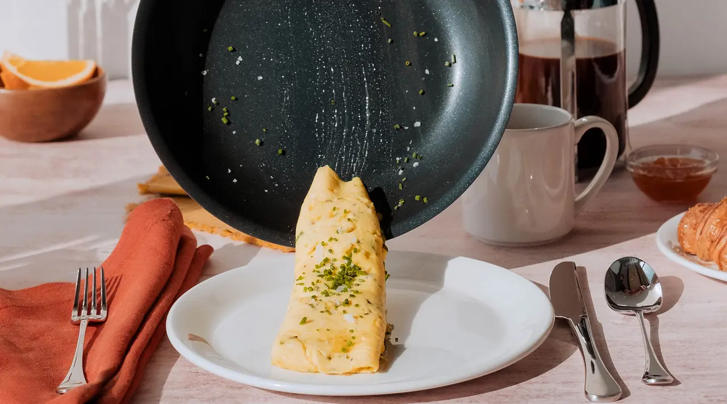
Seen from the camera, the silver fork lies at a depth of 80.8 centimetres.
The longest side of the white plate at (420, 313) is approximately 27.0 centimetres.
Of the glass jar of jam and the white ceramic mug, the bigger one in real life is the white ceramic mug.
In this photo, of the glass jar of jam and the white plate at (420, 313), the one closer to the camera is the white plate.
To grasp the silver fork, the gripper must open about 2.2 centimetres.
